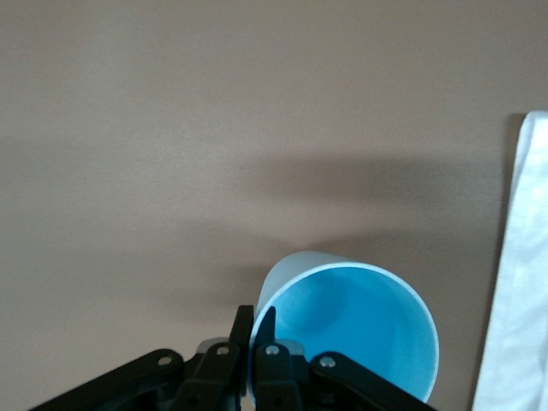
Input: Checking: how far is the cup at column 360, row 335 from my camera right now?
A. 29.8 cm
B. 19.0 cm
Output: B
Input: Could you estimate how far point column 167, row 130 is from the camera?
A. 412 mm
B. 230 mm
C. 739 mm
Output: B
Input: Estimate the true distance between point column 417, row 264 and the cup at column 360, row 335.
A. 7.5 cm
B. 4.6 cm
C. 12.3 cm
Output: A
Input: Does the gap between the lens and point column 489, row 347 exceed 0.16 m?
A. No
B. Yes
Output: B
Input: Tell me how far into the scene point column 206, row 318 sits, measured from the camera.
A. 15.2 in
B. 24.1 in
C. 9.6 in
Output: C
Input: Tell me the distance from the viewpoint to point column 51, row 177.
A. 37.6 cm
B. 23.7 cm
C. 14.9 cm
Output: B
